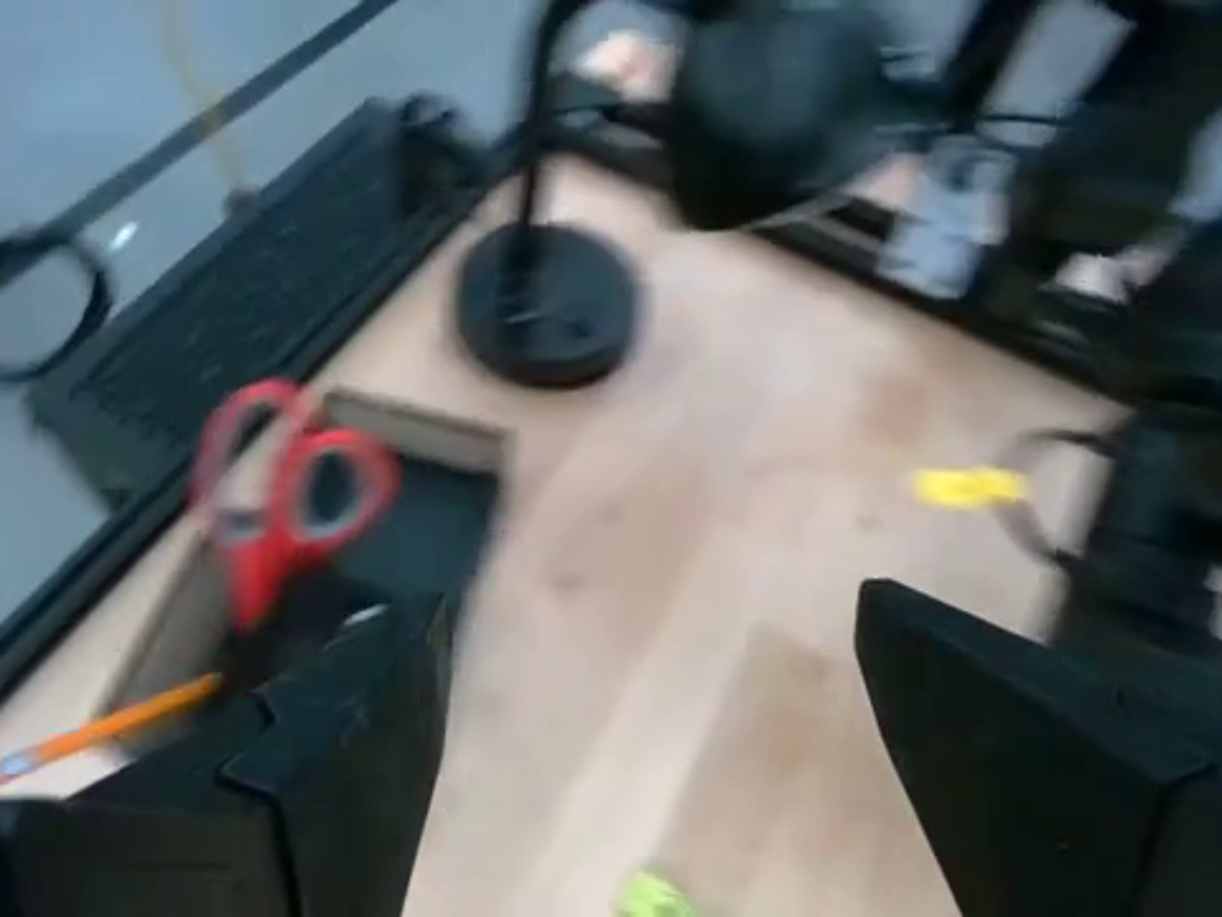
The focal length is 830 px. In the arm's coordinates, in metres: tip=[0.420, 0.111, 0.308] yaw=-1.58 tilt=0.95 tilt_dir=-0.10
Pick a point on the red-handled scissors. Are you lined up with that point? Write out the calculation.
Red-handled scissors: pixel (283, 497)
Spot straight below the gripper: (506, 898)
Error right in the image ≈ -0.108 m
Error up in the image ≈ 0.139 m
Image right, in the arm's axes = (cos(yaw), sin(yaw)) = (cos(-1.58), sin(-1.58)) = (-0.009, -1.000)
Image up, in the arm's axes = (-sin(yaw), cos(yaw)) = (1.000, -0.009)
Move = error right × image right + error up × image up = -0.108 × (-0.009, -1.000) + 0.139 × (1.000, -0.009) = (0.140, 0.107) m
Target = tip + move = (0.420, 0.111) + (0.140, 0.107) = (0.560, 0.218) m
Length of the move = √(0.140² + 0.107²) = 0.176 m
Lined up (within 0.02 m)? 0.176 ≥ 0.02, so no
